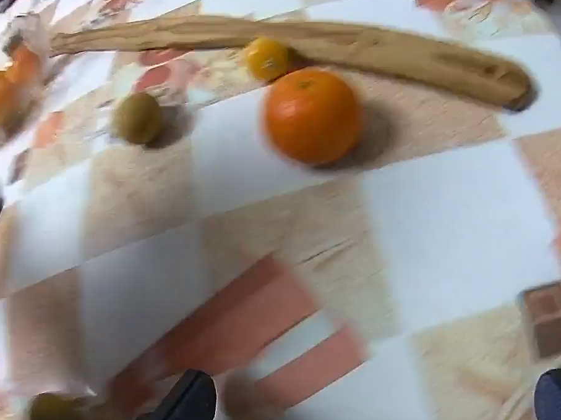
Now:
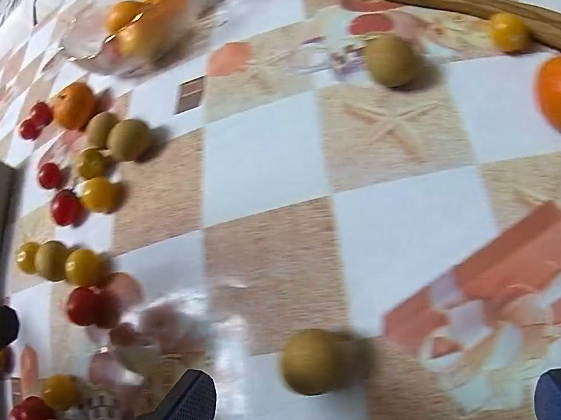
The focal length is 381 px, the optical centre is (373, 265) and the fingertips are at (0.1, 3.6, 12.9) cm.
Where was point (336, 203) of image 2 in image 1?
[82, 272]
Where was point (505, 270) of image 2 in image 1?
[211, 340]
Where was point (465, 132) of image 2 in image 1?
[195, 184]
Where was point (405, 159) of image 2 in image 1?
[137, 223]
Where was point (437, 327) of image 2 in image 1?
[145, 400]
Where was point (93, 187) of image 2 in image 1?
out of view
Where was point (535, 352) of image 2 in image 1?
out of view
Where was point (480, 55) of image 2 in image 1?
[238, 92]
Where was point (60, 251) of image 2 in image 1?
out of view
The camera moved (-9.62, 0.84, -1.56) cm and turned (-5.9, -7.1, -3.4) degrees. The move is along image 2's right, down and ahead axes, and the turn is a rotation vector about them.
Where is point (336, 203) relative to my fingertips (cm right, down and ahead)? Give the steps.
Same point in image 1: (82, 272)
Lens distortion: too large to triangulate
Depth ~ 16.5 cm
Right of the camera = (x - centre x) * depth / focal length = (336 - 373) * 16.5 / 381 = -1.6 cm
Down from the camera = (y - centre y) * depth / focal length = (203 - 265) * 16.5 / 381 = -2.7 cm
From the fingertips = (right, down, depth) - fingertips = (-1.6, -2.7, 16.5) - (0.1, 3.6, 12.9) = (-1.7, -6.3, 3.6) cm
If I closed now, would that point be between the fingertips? no
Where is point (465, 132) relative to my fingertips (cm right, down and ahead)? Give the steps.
Same point in image 1: (195, 184)
Lens distortion: too large to triangulate
Depth ~ 16.4 cm
Right of the camera ~ 4.2 cm
Down from the camera ~ -6.1 cm
From the fingertips = (right, down, depth) - fingertips = (4.2, -6.1, 16.4) - (0.1, 3.6, 12.9) = (4.1, -9.7, 3.5) cm
If I closed now, would that point be between the fingertips? no
